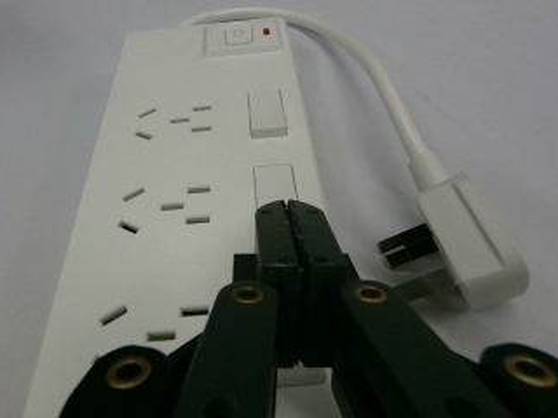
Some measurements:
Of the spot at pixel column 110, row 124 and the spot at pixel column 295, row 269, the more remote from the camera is the spot at pixel column 110, row 124.
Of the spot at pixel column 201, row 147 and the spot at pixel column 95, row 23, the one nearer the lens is the spot at pixel column 201, row 147.
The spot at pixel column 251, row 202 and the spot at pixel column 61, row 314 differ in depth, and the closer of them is the spot at pixel column 61, row 314.
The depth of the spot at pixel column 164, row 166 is 13.5 cm.
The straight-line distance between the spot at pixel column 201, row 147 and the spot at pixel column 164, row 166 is 1.6 cm.
